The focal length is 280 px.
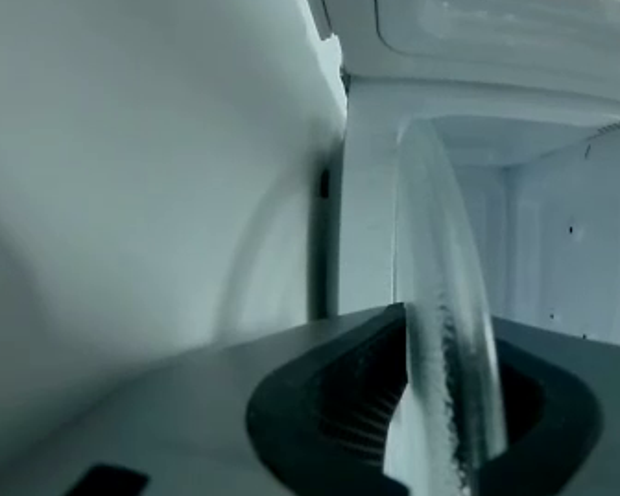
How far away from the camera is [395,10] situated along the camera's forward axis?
0.243ft

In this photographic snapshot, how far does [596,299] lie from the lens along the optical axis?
0.168 meters

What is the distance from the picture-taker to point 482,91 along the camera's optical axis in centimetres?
10.8

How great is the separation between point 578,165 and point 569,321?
0.570ft

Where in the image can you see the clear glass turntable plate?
(443,375)

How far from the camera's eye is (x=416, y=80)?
0.116 m

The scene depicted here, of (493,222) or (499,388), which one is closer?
(499,388)

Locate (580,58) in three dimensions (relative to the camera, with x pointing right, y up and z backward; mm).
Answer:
(118, 81, -65)

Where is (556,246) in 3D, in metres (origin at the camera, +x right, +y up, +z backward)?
(0.270, -0.016, -0.239)

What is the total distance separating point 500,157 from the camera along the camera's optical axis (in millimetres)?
268

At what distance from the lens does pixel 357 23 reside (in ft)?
0.279

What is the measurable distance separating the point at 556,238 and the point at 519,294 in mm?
108

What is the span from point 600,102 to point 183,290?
21.6 cm

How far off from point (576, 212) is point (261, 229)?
279 mm

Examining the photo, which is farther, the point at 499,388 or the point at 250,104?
the point at 250,104

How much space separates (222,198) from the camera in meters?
0.089

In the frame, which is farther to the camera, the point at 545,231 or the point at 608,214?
the point at 545,231

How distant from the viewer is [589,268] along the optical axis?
0.585ft
